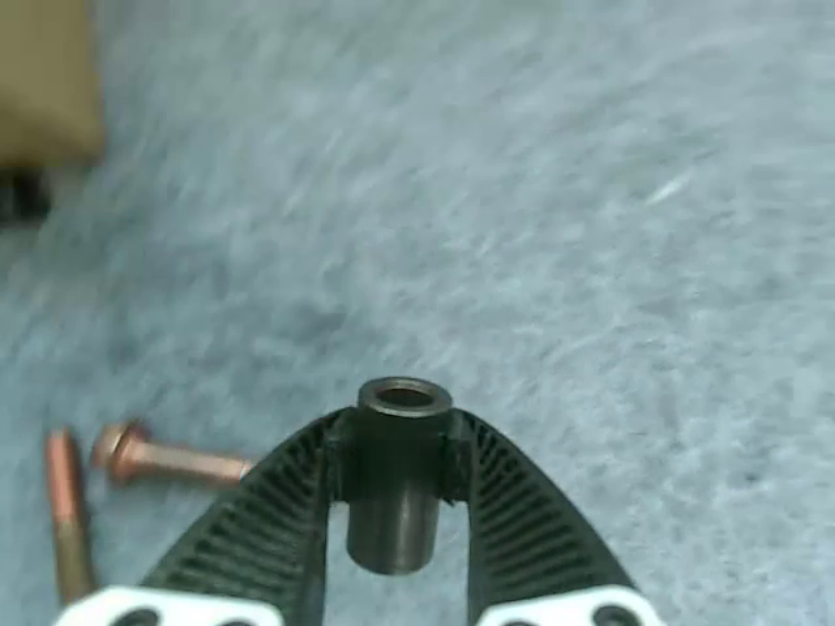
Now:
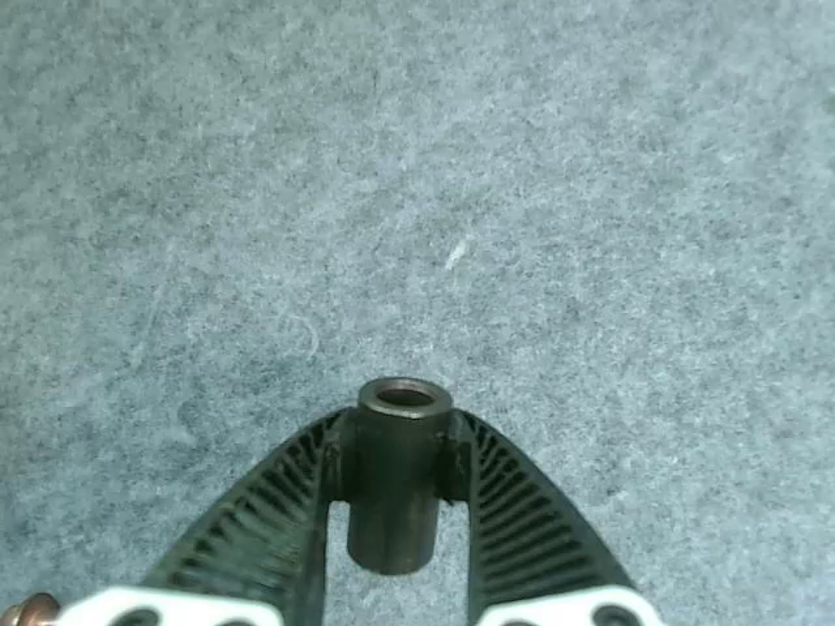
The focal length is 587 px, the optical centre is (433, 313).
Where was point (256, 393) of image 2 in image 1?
[407, 279]
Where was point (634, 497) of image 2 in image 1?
[777, 490]
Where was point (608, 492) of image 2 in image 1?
[752, 478]
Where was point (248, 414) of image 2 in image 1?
[394, 297]
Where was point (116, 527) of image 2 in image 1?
[230, 373]
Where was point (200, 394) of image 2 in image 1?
[348, 264]
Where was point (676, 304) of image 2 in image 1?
out of view
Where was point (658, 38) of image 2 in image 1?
out of view
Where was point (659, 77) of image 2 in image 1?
out of view
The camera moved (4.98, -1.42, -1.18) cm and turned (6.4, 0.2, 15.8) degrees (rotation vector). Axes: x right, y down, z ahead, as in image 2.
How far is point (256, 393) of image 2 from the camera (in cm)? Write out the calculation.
Match in image 1: (407, 279)
Lens distortion: small
With the camera's turn undone = (407, 279) rotated by (-6.4, -0.2, -15.8) degrees = (406, 352)
Parallax in x = 406 - 256 = 150 px
Pixels from centre = 406 - 433 = -27 px
Depth = (focal length * move right - pixels from centre * move ahead) / parallax = (587 * 4.98 - (-27) * (-1.18)) / 150 = (2923.26 - 31.86) / 150 = 2891.4 / 150 = 19.3 cm
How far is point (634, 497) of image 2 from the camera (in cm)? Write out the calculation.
Match in image 1: (777, 490)
Lens distortion: small
With the camera's turn undone = (777, 490) rotated by (-6.4, -0.2, -15.8) degrees = (830, 458)
Parallax in x = 830 - 634 = 196 px
Pixels from centre = 830 - 433 = 397 px
Depth = (focal length * move right - pixels from centre * move ahead) / parallax = (587 * 4.98 - 397 * (-1.18)) / 196 = (2923.26 - (-468.46)) / 196 = 3391.72 / 196 = 17.3 cm
